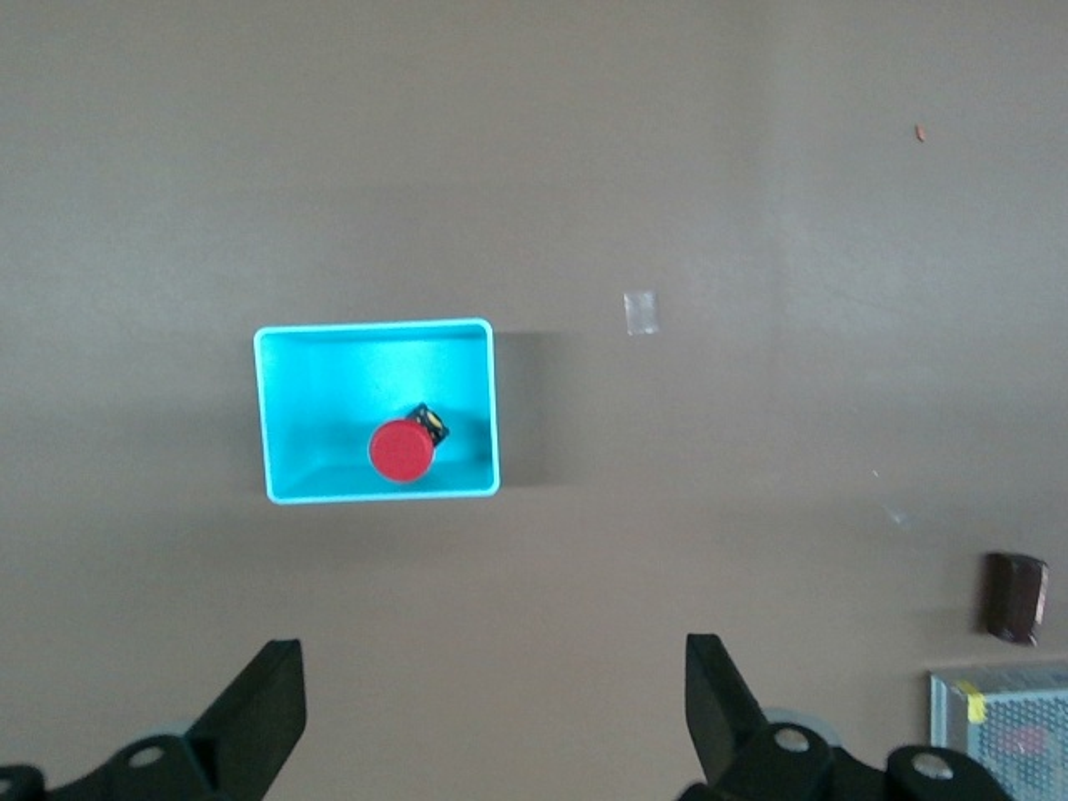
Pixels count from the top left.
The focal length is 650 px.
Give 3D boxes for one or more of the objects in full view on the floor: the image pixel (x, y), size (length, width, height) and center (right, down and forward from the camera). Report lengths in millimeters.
dark brown object: [1013, 604]; [62, 28, 24]; [356, 146, 470] mm

